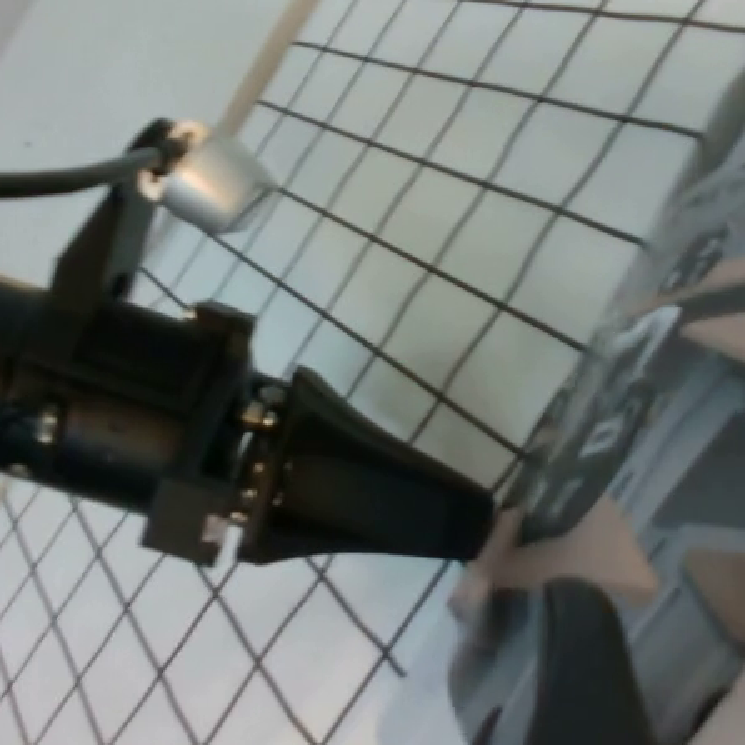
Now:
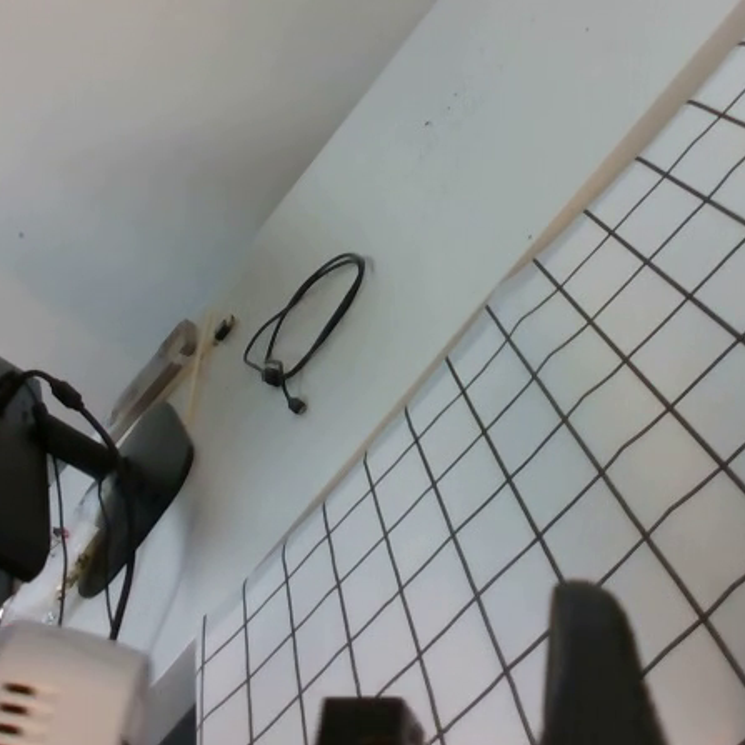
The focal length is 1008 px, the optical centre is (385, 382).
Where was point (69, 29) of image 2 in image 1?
out of view
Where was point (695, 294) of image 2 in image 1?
[287, 279]
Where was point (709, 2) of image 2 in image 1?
[270, 5]
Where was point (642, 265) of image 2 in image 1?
[241, 259]
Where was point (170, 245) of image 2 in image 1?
out of view
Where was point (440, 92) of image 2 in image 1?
[38, 110]
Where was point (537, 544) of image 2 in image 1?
hidden
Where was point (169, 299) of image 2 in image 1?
out of view
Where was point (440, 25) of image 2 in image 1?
[31, 43]
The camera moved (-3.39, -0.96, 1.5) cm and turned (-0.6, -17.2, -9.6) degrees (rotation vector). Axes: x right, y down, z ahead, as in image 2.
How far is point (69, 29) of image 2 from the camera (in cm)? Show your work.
In image 1: out of view, so can't triangulate
Estimated depth ≈ 105.2 cm
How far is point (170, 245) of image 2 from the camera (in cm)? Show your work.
In image 1: out of view, so can't triangulate
Estimated depth ≈ 120.8 cm
